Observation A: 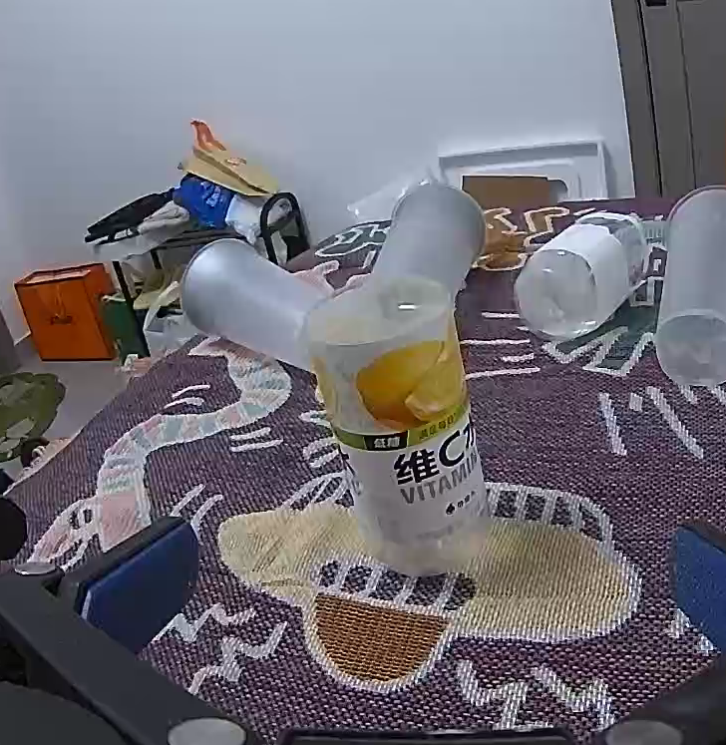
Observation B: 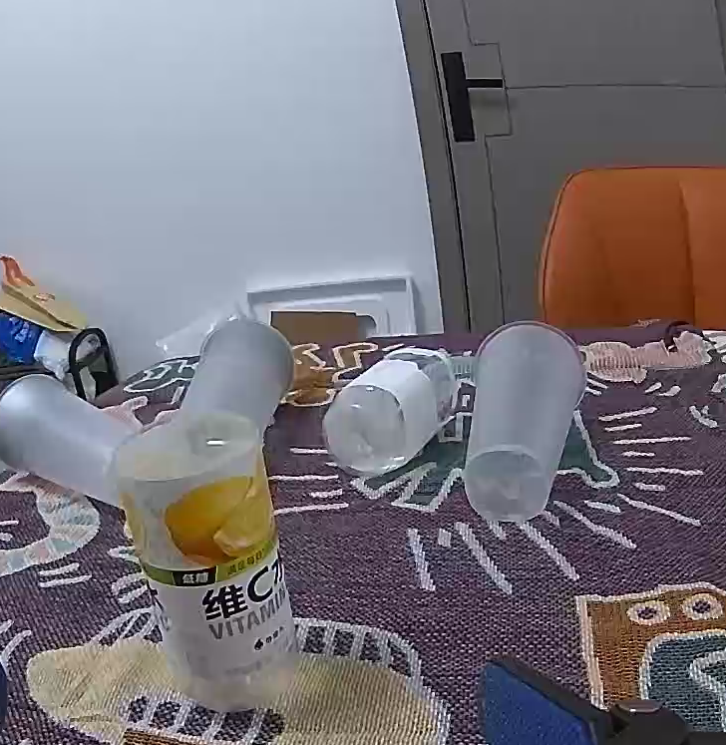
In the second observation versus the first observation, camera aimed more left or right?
Right.
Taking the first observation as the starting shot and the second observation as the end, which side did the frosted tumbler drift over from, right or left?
Right.
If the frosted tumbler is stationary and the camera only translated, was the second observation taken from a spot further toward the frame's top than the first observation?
Yes.
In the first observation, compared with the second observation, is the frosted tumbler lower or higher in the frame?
Higher.
